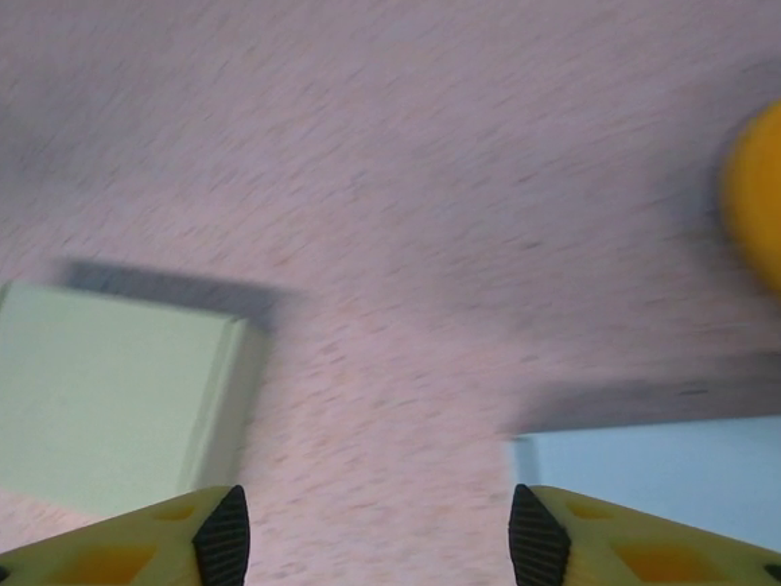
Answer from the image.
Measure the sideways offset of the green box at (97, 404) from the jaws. It comes to 5.3 in to the left.
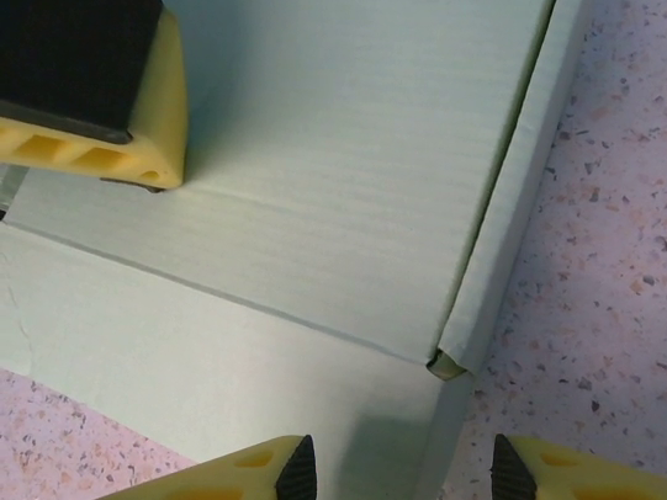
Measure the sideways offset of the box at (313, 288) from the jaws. It comes to 0.8 in to the left.
